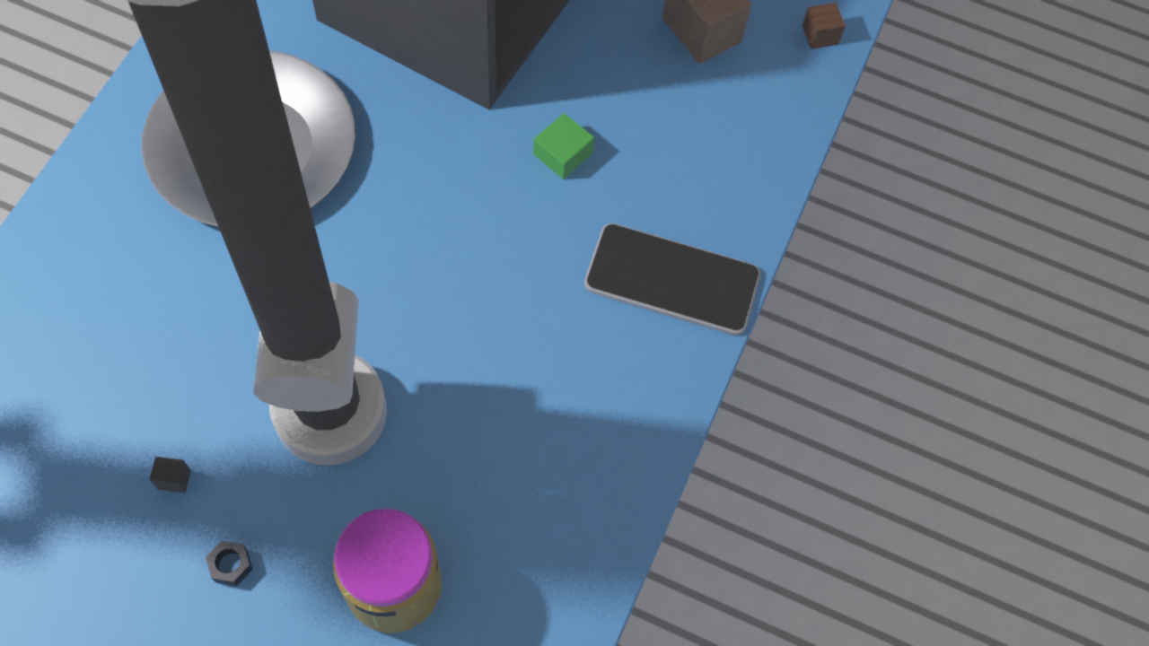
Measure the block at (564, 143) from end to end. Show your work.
Real size ≈ 4.9 cm
Endpoints: (544, 162), (582, 128)
Apparent size = √((582 − 544)² + (162 − 128)²) = 51 px
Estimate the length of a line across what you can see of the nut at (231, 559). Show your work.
Real size ≈ 3.6 cm
Endpoints: (212, 579), (245, 547)
Apparent size = √((245 − 212)² + (579 − 547)²) = 46 px
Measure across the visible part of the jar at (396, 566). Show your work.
Real size ≈ 7.8 cm
Endpoints: (342, 593), (435, 547)
Apparent size = √((435 − 342)² + (593 − 547)²) = 104 px
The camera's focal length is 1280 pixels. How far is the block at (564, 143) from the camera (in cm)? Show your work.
Depth = focal length × real size ÷ apparent size = 1280 × 4.9 ÷ 51 = 123.0 cm
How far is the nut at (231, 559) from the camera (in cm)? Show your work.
Depth = focal length × real size ÷ apparent size = 1280 × 3.6 ÷ 46 = 100.2 cm
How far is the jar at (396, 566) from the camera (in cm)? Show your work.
Depth = focal length × real size ÷ apparent size = 1280 × 7.8 ÷ 104 = 96.0 cm
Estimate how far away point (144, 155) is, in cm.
121.1
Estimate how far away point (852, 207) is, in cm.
216.8
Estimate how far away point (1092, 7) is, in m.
2.372
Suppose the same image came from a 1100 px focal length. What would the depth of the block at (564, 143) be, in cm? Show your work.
Depth = focal length × real size ÷ apparent size = 1100 × 4.9 ÷ 51 = 105.7 cm
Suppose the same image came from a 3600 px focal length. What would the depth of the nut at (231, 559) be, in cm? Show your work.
Depth = focal length × real size ÷ apparent size = 3600 × 3.6 ÷ 46 = 281.7 cm
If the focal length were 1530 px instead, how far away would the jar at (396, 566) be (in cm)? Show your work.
Depth = focal length × real size ÷ apparent size = 1530 × 7.8 ÷ 104 = 114.8 cm
